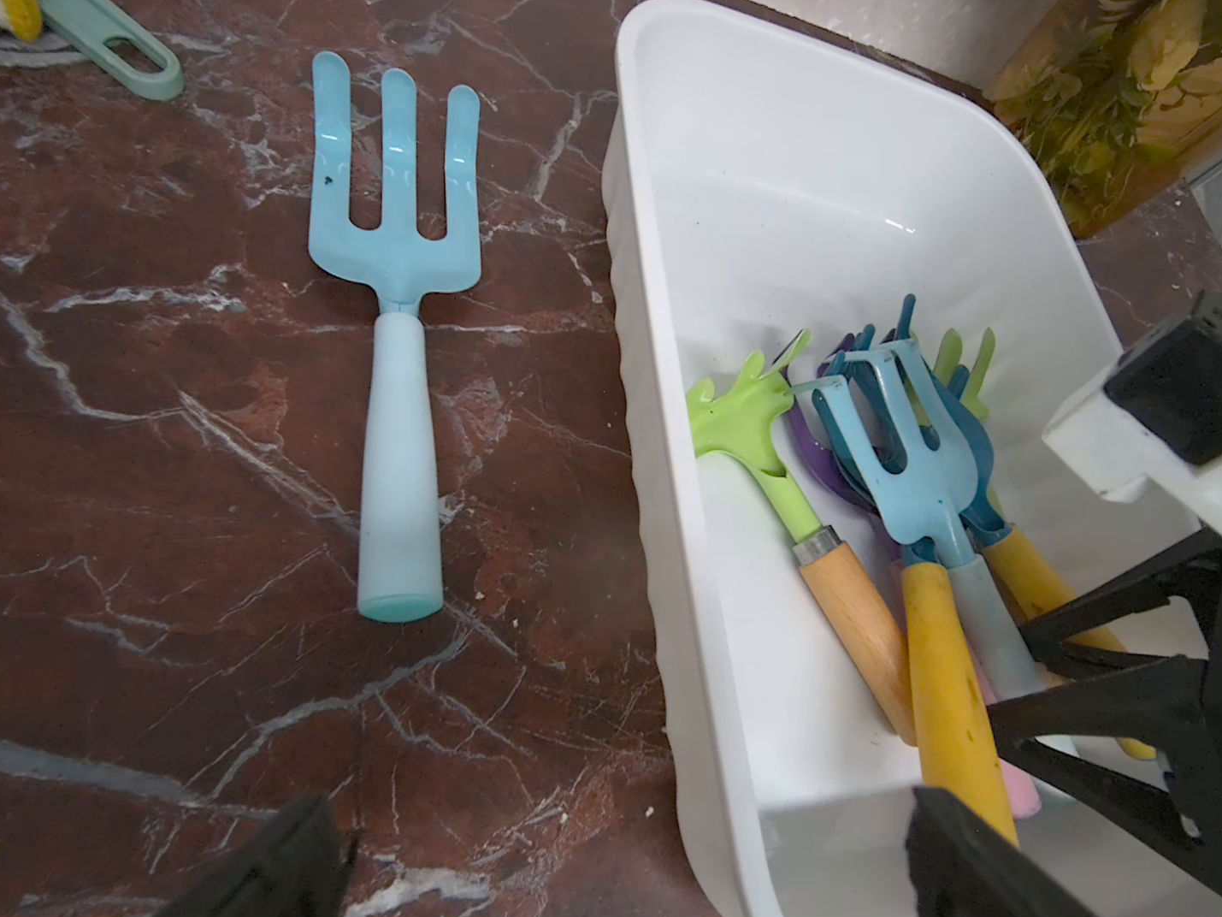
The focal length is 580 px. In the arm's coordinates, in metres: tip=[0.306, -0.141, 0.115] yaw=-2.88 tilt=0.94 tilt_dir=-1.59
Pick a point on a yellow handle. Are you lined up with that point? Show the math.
Yellow handle: pixel (952, 720)
Where the gripper would land if lowered vertically: (507, 797)
Gap right in the image ≈ 0.145 m
Gap up in the image ≈ 0.021 m
Image right, in the arm's axes = (cos(yaw), sin(yaw)) = (cos(-2.88), sin(-2.88)) = (-0.966, -0.259)
Image up, in the arm's axes = (-sin(yaw), cos(yaw)) = (0.259, -0.966)
Move = gap right × image right + gap up × image up = 0.145 × (-0.966, -0.259) + 0.021 × (0.259, -0.966) = (-0.135, -0.058) m
Goal = tip + move = (0.306, -0.141) + (-0.135, -0.058) = (0.171, -0.199) m
Distance to move = √((-0.135)² + (-0.058)²) = 0.147 m
Lined up (within 0.02 m)? 0.147 ≥ 0.02, so no
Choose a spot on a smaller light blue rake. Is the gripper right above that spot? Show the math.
Smaller light blue rake: pixel (404, 264)
Where the gripper would land if lowered vertically: (507, 797)
Gap right in the image ≈ -0.057 m
Gap up in the image ≈ 0.178 m
Image right, in the arm's axes = (cos(yaw), sin(yaw)) = (cos(-2.88), sin(-2.88)) = (-0.966, -0.259)
Image up, in the arm's axes = (-sin(yaw), cos(yaw)) = (0.259, -0.966)
Move = gap right × image right + gap up × image up = -0.057 × (-0.966, -0.259) + 0.178 × (0.259, -0.966) = (0.101, -0.157) m
Goal = tip + move = (0.306, -0.141) + (0.101, -0.157) = (0.407, -0.298) m
Distance to move = √(0.101² + (-0.157)²) = 0.187 m
Lined up (within 0.02 m)? 0.187 ≥ 0.02, so no
